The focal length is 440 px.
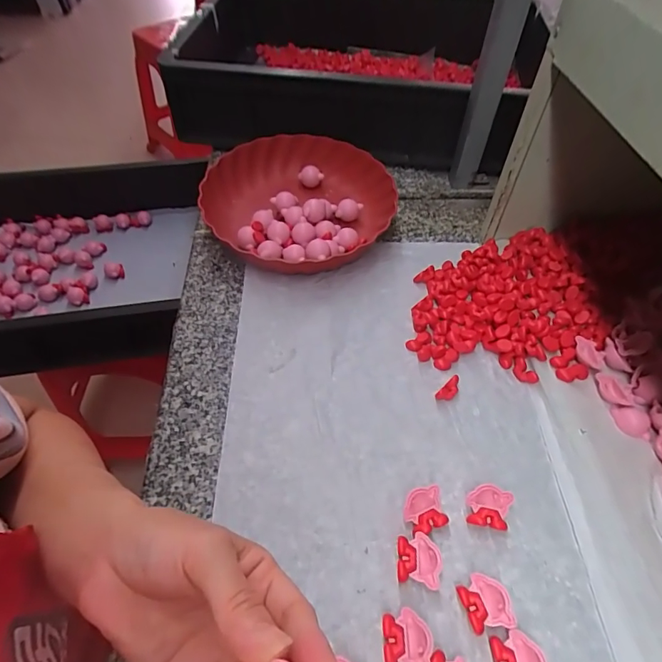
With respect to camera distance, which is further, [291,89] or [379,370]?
[291,89]

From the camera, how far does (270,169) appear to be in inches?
24.69

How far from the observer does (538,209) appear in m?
0.53

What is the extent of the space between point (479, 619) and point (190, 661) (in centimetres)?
21.4

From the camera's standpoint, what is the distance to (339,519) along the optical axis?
365mm

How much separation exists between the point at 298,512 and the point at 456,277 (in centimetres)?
31.1

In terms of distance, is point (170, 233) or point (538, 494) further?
point (170, 233)

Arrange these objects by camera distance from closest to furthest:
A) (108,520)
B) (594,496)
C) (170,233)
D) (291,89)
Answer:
(108,520) → (594,496) → (291,89) → (170,233)

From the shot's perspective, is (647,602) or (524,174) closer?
(647,602)

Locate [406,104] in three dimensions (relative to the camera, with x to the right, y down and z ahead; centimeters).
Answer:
(10.1, -30.5, 59.4)

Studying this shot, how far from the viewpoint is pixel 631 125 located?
1.028 ft

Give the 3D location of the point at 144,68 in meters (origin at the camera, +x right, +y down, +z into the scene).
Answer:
(-0.750, -1.054, 1.774)

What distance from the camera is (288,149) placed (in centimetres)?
62.8

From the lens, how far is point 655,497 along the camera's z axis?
14.42 inches

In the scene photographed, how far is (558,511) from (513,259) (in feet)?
0.93

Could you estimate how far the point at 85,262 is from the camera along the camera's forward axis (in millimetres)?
867

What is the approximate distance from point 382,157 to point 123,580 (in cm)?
63.8

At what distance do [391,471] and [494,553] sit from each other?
0.332 feet

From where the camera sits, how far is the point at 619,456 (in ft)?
1.28

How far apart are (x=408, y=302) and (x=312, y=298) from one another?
0.370 feet

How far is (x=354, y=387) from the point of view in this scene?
44.4 centimetres

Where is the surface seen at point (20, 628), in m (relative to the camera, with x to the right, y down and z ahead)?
(-0.146, 0.140, 0.207)

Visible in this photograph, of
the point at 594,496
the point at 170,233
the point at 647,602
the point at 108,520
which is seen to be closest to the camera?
the point at 108,520
